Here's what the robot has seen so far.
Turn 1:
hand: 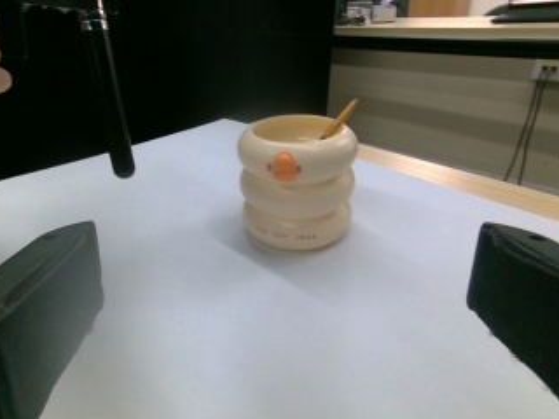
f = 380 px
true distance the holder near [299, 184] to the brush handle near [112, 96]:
15.5 centimeters.
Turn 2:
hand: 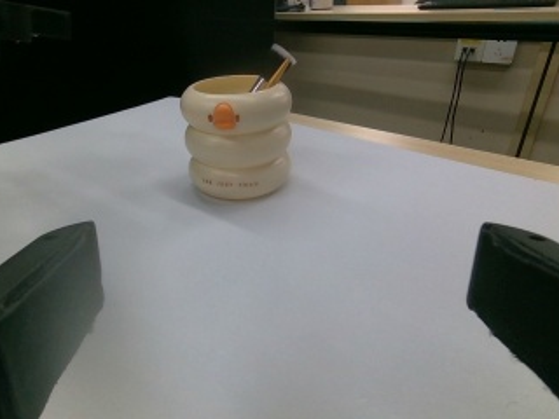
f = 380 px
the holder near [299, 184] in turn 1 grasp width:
9.5 centimeters.
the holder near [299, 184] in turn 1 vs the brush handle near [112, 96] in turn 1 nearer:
The brush handle.
